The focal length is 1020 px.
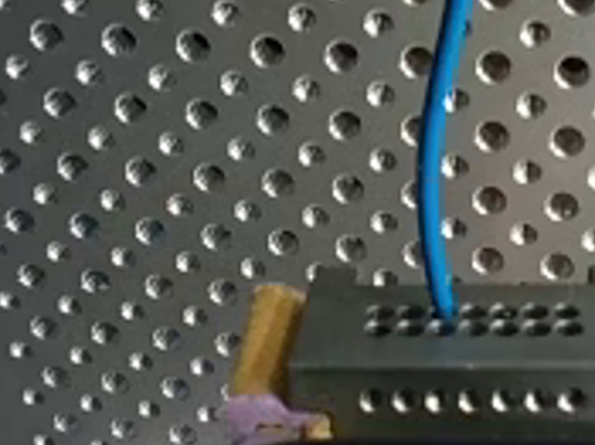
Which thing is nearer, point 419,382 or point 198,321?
point 419,382

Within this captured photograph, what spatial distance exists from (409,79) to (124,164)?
88mm

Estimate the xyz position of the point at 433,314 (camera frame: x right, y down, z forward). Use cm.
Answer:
(1.6, 1.1, 12.0)

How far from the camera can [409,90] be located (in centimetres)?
26.6

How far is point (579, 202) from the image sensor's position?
27.0 cm

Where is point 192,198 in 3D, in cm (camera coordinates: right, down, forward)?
(-3.0, -0.7, 30.2)

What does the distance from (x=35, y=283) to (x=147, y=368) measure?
4.4cm

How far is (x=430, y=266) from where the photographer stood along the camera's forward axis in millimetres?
119

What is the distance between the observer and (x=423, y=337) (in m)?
0.116

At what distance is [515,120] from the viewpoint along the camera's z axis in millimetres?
262

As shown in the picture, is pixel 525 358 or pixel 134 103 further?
pixel 134 103

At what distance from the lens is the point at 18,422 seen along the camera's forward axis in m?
0.371

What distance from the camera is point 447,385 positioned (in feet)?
0.369

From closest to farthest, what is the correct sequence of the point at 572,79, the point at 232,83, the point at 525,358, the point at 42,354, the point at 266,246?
the point at 525,358 < the point at 572,79 < the point at 232,83 < the point at 266,246 < the point at 42,354

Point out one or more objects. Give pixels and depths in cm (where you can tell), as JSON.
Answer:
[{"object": "blue cable", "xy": [453, 62]}, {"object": "grey connector block", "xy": [477, 331], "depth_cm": 11.8}]

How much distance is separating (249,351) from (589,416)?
40 mm

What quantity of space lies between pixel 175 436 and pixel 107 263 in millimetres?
71

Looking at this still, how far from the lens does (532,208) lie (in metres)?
0.275
